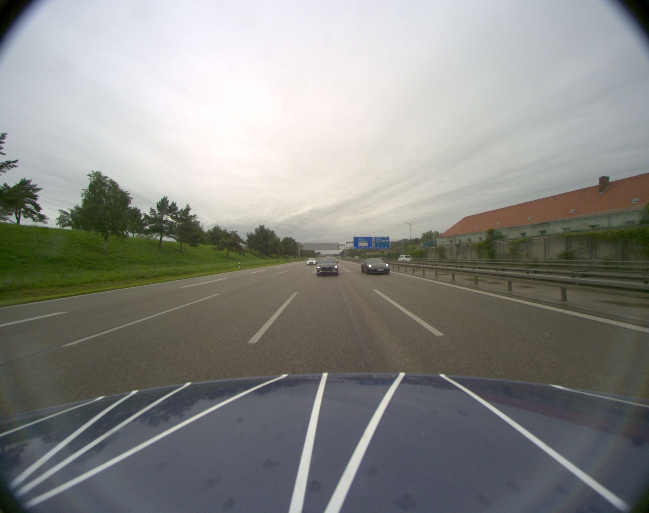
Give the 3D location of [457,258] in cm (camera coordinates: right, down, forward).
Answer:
(2725, -3, 4705)

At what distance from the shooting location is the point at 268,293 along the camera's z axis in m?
10.8

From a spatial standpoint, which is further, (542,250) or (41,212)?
(41,212)

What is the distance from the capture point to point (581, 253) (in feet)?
83.6

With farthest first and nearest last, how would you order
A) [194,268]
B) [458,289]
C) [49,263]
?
[194,268]
[49,263]
[458,289]

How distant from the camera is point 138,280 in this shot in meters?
19.3

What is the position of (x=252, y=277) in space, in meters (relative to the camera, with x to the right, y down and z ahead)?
(-6.48, 1.63, 20.20)

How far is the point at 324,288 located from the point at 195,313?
6135 mm

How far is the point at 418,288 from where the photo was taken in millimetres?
10569

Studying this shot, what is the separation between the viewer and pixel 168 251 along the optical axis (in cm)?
4043

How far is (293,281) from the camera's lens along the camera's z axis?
1555 cm

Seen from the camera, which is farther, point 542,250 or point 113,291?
point 542,250

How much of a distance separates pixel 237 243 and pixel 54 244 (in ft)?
120

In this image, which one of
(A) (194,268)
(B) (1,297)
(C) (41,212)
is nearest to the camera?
(B) (1,297)

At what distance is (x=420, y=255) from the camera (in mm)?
73948

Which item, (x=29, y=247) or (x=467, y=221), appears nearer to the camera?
(x=29, y=247)

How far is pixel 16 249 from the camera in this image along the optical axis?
1982 cm

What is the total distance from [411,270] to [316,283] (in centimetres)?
1136

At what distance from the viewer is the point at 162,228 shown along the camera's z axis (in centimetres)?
3691

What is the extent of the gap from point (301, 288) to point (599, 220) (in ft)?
138

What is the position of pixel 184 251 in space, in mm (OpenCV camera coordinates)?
(-28546, -1584, 46162)

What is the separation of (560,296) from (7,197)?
37.7 metres

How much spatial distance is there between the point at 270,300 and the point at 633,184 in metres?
48.6
